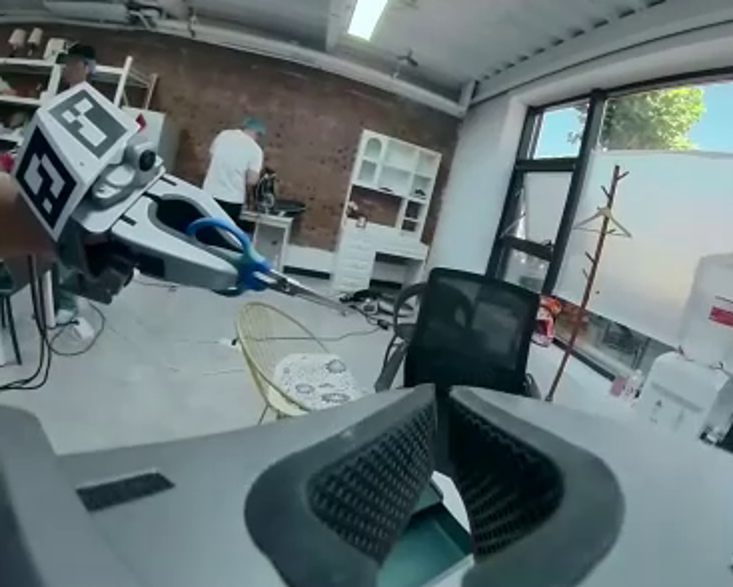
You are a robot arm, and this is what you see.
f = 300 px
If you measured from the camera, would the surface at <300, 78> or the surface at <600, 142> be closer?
surface at <600, 142>
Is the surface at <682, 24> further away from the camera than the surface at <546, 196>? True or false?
False.
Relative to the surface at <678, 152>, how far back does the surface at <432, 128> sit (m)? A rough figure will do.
2.5
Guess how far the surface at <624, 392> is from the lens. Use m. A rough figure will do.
1.5
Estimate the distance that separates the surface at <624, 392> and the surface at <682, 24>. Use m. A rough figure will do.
2.5
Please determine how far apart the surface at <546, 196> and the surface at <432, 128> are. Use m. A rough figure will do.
2.0
